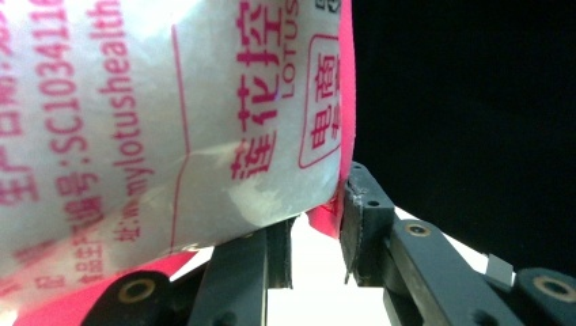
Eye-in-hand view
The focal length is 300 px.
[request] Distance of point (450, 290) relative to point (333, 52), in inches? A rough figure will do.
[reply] 2 in
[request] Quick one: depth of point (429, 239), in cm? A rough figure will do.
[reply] Close to 7 cm.
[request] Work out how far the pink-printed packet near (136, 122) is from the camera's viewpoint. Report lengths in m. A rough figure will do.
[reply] That's 0.05 m.
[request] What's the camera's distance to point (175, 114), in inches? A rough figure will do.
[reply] About 2 in.
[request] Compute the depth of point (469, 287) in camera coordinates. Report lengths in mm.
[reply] I'd say 53 mm.
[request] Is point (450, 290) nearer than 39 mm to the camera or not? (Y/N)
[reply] N
